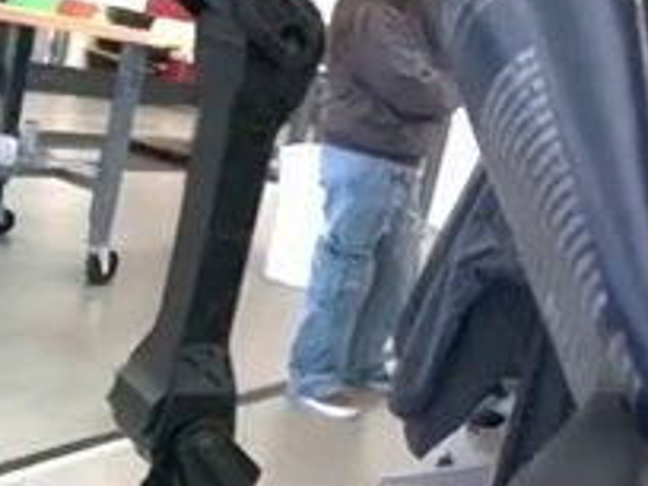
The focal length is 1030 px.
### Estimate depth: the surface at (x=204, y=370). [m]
Approximately 0.741 meters.

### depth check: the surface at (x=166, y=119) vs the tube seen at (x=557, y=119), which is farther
The surface at (x=166, y=119) lies farther out.

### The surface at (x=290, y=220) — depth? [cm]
About 451.8 centimeters.

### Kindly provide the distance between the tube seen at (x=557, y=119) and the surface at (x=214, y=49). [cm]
It's about 67.7 centimeters.

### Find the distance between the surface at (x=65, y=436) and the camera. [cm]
Looks like 299.2 centimeters.

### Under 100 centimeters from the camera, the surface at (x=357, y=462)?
no

